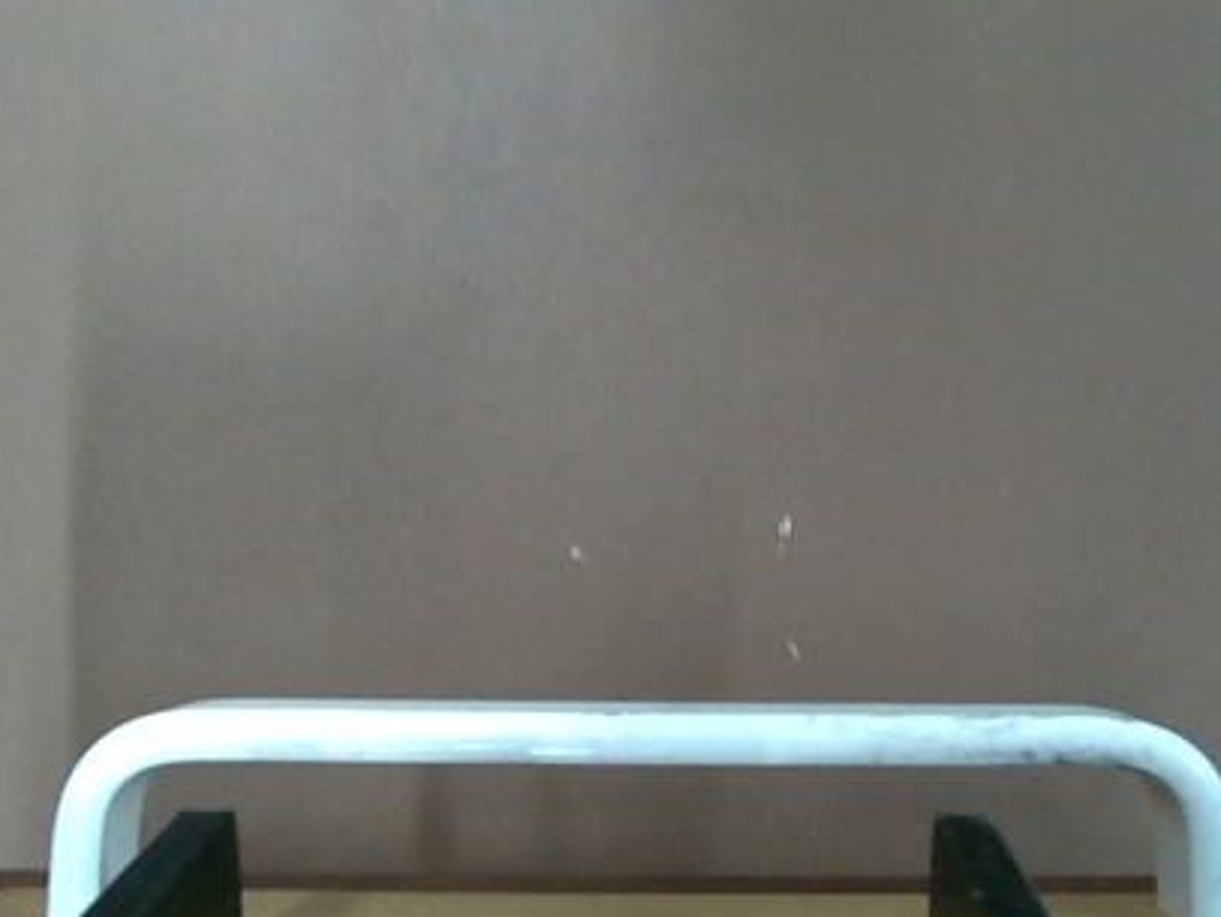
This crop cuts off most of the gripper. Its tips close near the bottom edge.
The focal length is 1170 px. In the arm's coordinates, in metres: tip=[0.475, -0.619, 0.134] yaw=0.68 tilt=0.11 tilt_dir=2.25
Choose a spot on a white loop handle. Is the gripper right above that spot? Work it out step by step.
White loop handle: pixel (563, 735)
Going straight down, the gripper lands at: (624, 686)
Error right in the image: about -0.005 m
Error up in the image: about 0.017 m, after correcting for the viewing angle (in raw pixels, the point is below the landing spot)
Image right, in the arm's axes = (cos(yaw), sin(yaw)) = (cos(0.68), sin(0.68)) = (0.778, 0.629)
Image up, in the arm's axes = (-sin(yaw), cos(yaw)) = (-0.629, 0.778)
Move = error right * image right + error up * image up = -0.005 * (0.778, 0.629) + 0.017 * (-0.629, 0.778) = (-0.015, 0.010) m
Goal = tip + move = (0.475, -0.619) + (-0.015, 0.010) = (0.460, -0.609) m
Distance to move = sqrt((-0.015)^2 + 0.010^2) = 0.018 m
Lined up (within 0.02 m)? 0.018 < 0.02, so yes
